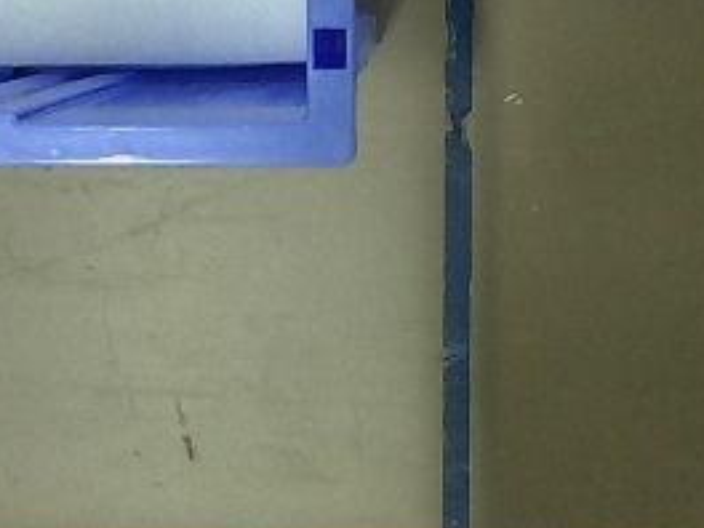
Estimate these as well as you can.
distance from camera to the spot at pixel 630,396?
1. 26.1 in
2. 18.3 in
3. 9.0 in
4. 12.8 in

2.

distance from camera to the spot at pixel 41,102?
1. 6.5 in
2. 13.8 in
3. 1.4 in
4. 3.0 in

2.

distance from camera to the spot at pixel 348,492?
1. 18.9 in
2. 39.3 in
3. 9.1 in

1.

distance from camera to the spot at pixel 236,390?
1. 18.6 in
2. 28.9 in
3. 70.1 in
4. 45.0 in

1.

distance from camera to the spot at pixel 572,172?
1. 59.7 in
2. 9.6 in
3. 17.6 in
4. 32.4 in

3.

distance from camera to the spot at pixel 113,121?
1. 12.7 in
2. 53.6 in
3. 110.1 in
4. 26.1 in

1.

